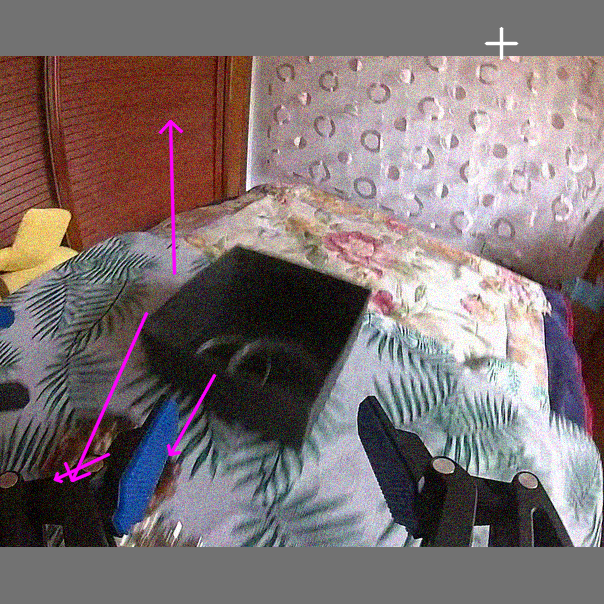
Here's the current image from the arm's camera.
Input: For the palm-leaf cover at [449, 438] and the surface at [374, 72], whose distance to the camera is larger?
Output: the surface at [374, 72]
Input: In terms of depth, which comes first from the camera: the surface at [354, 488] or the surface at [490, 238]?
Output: the surface at [354, 488]
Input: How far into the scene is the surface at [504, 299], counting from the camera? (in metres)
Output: 0.954 m
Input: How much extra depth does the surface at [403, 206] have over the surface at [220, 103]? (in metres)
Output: 0.820 m
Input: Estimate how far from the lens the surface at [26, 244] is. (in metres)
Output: 0.432 m
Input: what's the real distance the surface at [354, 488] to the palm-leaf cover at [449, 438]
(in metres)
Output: 0.089 m
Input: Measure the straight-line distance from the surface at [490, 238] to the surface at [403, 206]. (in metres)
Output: 0.605 m
